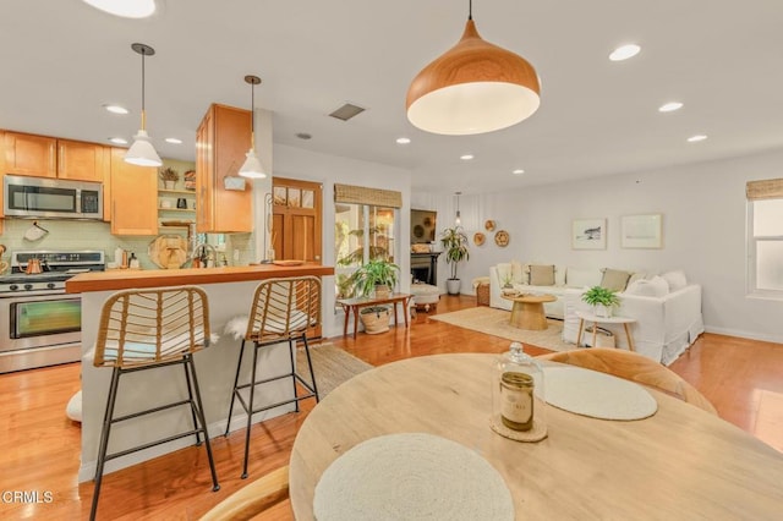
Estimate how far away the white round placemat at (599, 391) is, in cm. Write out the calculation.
Edge pixels: (542, 382), (658, 409)
True size ~ 38.2 cm
Size in pixels = sqrt((658 - 542)**2 + (409 - 382)**2) = 119 px
Focal length ~ 330 px
Depth = focal length * true size / size in pixels = 330 * 38.2 / 119 = 105.9 cm
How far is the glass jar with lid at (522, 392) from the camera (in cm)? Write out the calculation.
Edge pixels: (514, 341), (521, 441)
True size ~ 27.7 cm
Size in pixels = sqrt((521 - 514)**2 + (441 - 341)**2) = 100 px
Depth = focal length * true size / size in pixels = 330 * 27.7 / 100 = 91.4 cm
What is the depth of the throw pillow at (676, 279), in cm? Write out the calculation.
Edge pixels: (667, 283), (686, 276)
True size ~ 27.0 cm
Size in pixels = sqrt((686 - 667)**2 + (283 - 276)**2) = 20 px
Depth = focal length * true size / size in pixels = 330 * 27.0 / 20 = 445.5 cm
